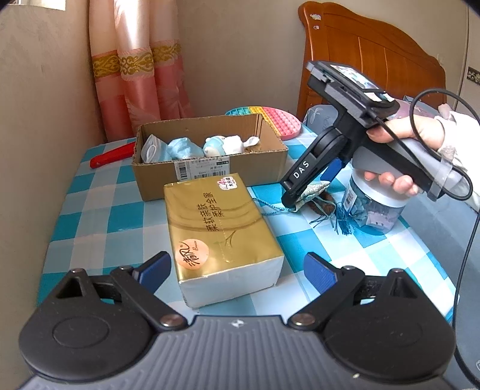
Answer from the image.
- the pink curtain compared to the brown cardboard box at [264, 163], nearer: brown cardboard box
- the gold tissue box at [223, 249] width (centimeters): 9.1
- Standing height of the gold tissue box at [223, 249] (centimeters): 6.2
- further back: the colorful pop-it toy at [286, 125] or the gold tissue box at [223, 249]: colorful pop-it toy
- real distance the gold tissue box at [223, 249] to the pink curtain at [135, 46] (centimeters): 49.1
